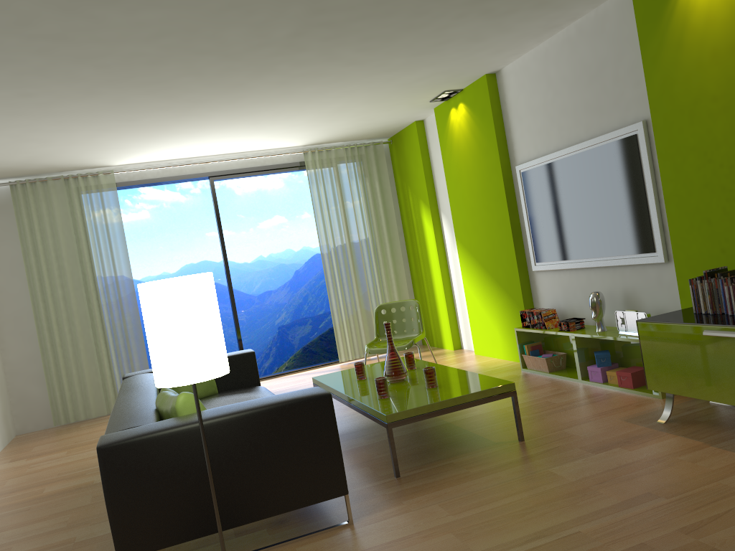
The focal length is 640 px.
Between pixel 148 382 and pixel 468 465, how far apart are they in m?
2.20

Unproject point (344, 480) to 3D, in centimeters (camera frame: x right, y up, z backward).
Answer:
(-11, -93, -290)

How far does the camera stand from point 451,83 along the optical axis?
5.78 metres

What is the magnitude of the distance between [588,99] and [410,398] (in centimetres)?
258

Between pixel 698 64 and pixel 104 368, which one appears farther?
pixel 104 368

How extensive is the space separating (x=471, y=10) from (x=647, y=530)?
123 inches

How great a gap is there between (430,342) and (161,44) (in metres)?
5.05

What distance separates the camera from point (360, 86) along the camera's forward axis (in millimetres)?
5362

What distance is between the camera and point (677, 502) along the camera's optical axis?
2593 millimetres

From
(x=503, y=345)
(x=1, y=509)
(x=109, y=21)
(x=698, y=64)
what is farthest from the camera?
(x=503, y=345)

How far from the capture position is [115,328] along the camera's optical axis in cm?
681

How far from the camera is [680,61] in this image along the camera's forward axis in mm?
3699

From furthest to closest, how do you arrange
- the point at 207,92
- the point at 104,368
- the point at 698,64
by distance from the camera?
the point at 104,368, the point at 207,92, the point at 698,64

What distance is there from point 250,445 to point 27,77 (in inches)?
108

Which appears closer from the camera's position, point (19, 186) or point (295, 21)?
point (295, 21)

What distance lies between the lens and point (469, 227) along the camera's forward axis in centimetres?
641

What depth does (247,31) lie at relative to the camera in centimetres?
377

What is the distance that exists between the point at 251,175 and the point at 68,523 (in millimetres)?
4673

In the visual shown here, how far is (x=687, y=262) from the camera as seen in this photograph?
12.8 feet

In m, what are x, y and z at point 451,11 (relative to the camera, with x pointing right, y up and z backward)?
(0.53, 1.66, -3.99)

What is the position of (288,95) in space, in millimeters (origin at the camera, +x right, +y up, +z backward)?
(-651, 1490, -5275)

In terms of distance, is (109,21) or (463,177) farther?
(463,177)

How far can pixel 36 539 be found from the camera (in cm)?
344
